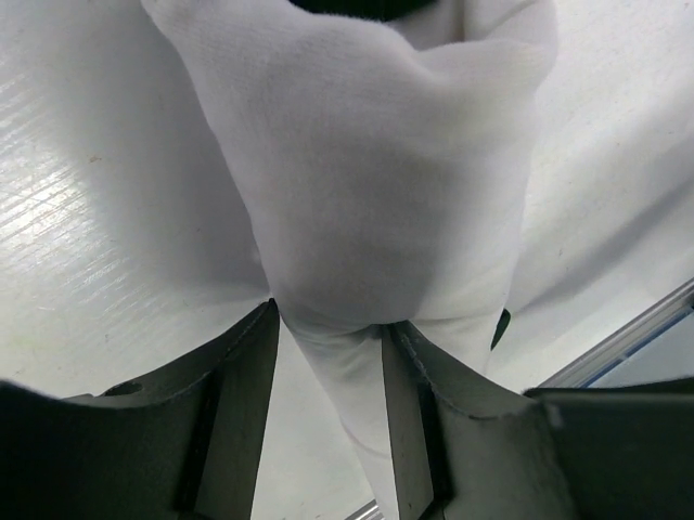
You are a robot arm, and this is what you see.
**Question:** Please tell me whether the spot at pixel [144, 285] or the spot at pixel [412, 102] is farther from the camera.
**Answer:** I think the spot at pixel [144, 285].

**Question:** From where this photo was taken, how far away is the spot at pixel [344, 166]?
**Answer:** Somewhere near 4.1 in.

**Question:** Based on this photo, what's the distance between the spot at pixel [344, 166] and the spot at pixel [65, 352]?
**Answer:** About 4.2 in, straight-line.

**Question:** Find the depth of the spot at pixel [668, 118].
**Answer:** Around 7.8 in.

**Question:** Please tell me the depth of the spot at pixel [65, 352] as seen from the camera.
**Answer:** Around 5.2 in.

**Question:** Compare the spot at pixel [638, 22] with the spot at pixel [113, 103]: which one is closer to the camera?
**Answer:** the spot at pixel [113, 103]

